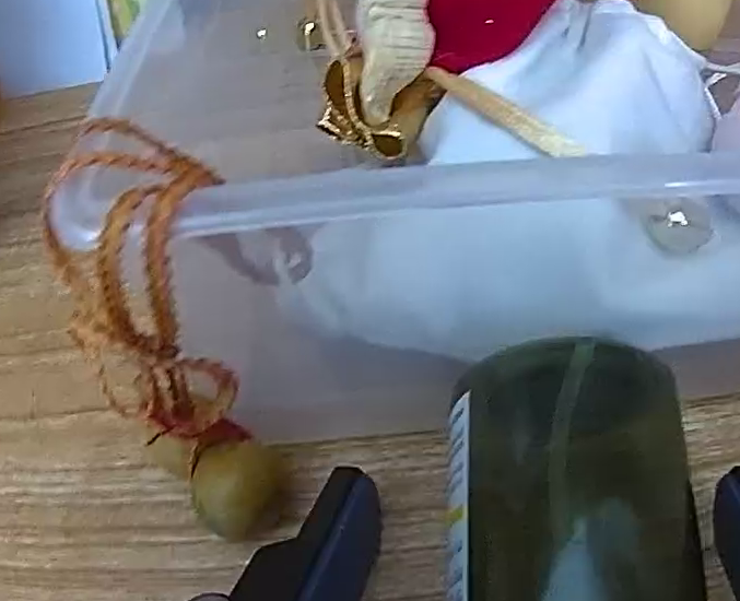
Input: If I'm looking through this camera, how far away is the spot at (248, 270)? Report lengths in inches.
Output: 3.3 in
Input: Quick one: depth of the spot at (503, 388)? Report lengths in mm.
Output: 103 mm
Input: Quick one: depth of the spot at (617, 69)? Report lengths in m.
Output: 0.121 m
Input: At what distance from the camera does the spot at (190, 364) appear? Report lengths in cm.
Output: 10.2 cm
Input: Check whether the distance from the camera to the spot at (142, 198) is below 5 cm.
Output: no
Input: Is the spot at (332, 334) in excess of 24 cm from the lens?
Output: no
